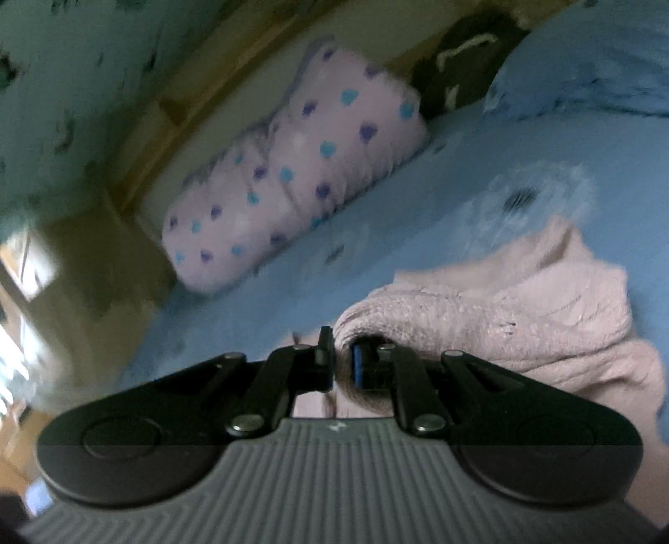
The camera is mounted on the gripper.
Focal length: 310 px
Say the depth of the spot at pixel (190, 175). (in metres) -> 1.02 m from the camera.
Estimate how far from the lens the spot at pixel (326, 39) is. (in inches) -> Roughly 29 in.
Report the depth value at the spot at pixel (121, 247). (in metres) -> Looks like 1.30 m.
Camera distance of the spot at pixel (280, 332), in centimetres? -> Depth: 48 cm.
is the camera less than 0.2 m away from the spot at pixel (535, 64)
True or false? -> False
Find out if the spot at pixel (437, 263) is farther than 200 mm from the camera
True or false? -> True
